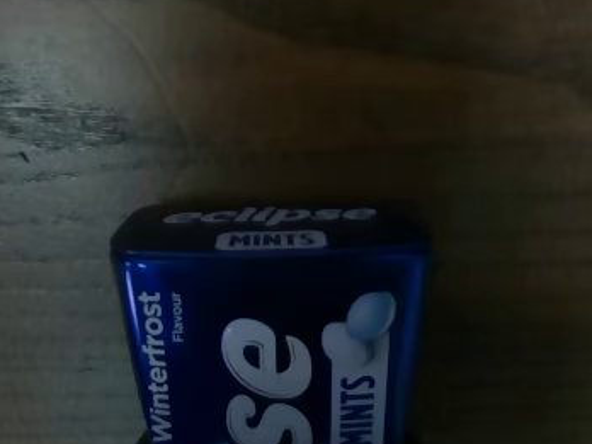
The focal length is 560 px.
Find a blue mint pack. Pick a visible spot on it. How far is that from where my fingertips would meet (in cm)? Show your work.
Where the fingertips would meet: pixel (294, 433), depth ≈ 9.9 cm
Blue mint pack: pixel (274, 291), depth ≈ 7.0 cm
Ahead = object depth − fingertip depth = 7.0 − 9.9 = -2.9 cm
Right of the fingertips ≈ -0.3 cm
Down from the fingertips ≈ -2.7 cm
Straight-line distance = √(ahead² + right² + down²) = √((-2.9)² + (-0.3)² + (-2.7)²) = 4.0 cm
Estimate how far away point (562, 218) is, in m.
0.089
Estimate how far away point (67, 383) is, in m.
0.099
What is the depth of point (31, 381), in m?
0.098
